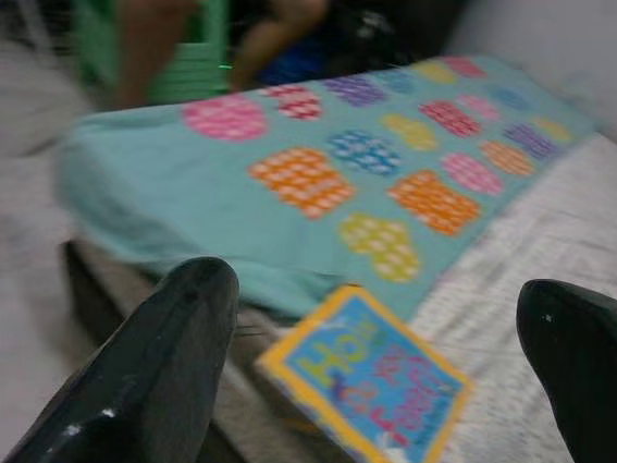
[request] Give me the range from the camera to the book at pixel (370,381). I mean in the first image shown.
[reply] I'd say 44.0 cm.
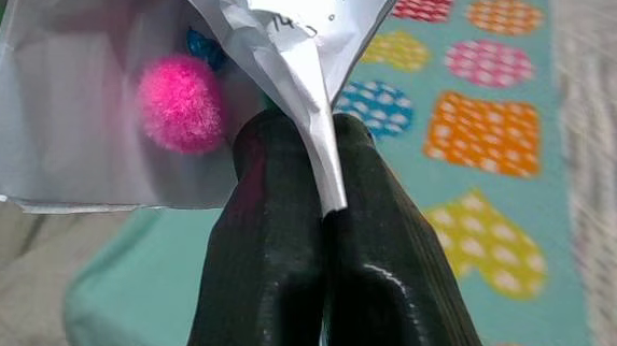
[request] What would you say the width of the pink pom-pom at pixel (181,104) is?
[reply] roughly 1.8 cm
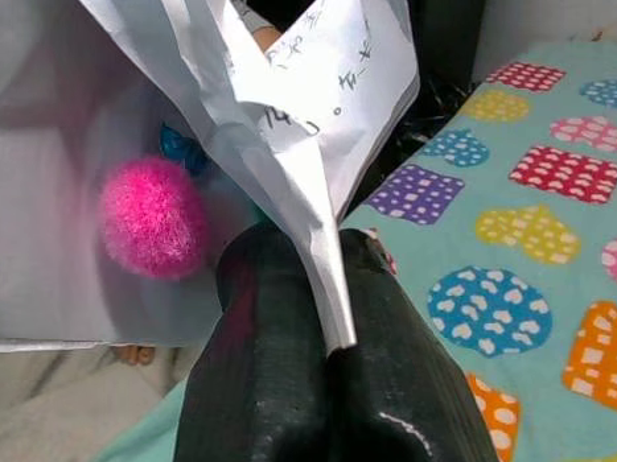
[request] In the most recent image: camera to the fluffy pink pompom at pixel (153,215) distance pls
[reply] Close to 9.7 cm.
